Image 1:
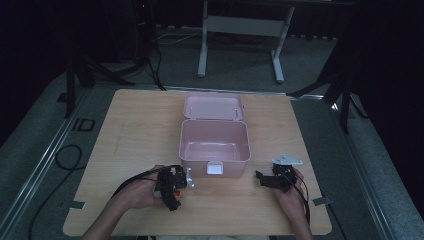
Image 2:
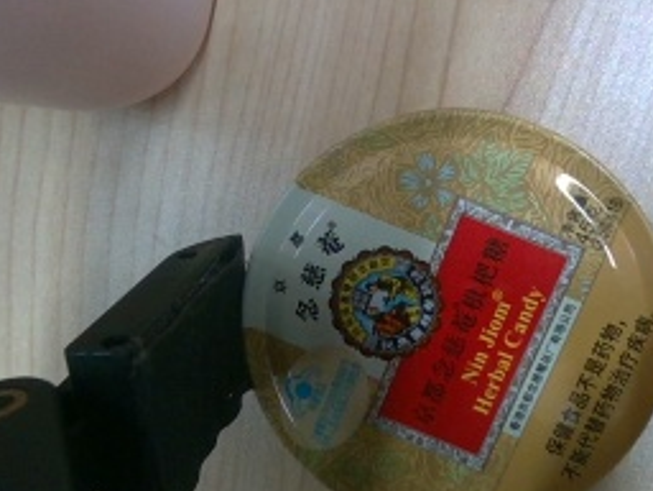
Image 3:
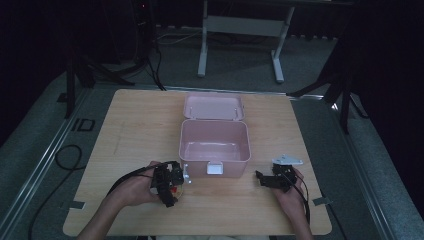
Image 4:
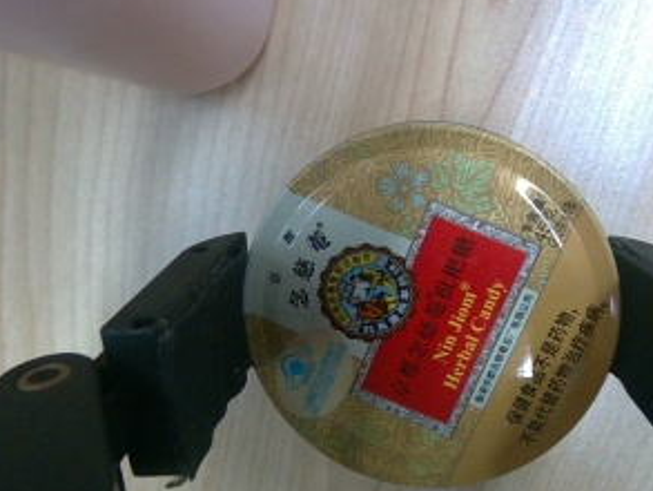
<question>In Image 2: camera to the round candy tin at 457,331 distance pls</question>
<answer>Its depth is about 3.0 inches.</answer>
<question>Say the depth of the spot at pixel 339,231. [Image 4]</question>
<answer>The depth is 3.3 inches.</answer>
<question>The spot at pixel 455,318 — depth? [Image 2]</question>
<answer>The camera is 3.0 inches from the spot at pixel 455,318.</answer>
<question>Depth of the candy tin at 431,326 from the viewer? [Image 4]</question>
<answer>I'd estimate 3.3 inches.</answer>
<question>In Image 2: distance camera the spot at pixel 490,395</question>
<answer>Roughly 3.0 inches from the viewpoint.</answer>
